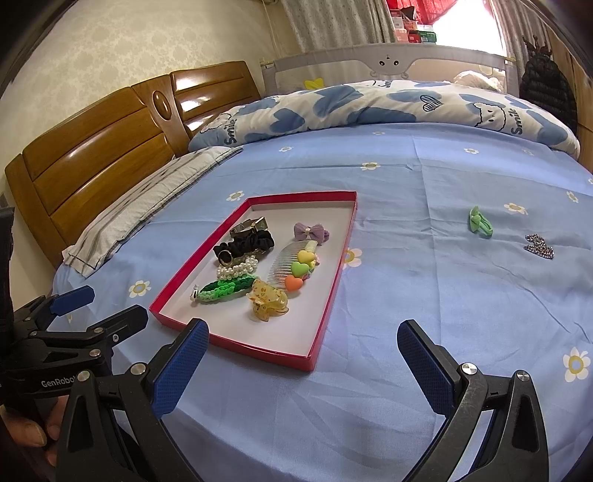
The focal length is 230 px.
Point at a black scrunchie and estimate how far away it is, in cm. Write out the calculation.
Pixel: (260, 240)
Edges: (216, 256), (272, 238)
Size in pixels = sqrt((272 - 216)^2 + (256 - 238)^2) = 59 px
Real size ≈ 8.2 cm
Depth = focal length * real size / size in pixels = 230 * 8.2 / 59 = 32.0 cm
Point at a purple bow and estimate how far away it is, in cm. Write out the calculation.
Pixel: (315, 231)
Edges: (294, 232), (329, 234)
Size in pixels = sqrt((329 - 294)^2 + (234 - 232)^2) = 35 px
Real size ≈ 5.0 cm
Depth = focal length * real size / size in pixels = 230 * 5.0 / 35 = 32.9 cm
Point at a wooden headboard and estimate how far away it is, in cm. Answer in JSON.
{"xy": [176, 108], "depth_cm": 92.6}
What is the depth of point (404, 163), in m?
0.460
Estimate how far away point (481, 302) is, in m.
0.181
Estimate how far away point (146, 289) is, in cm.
31.0
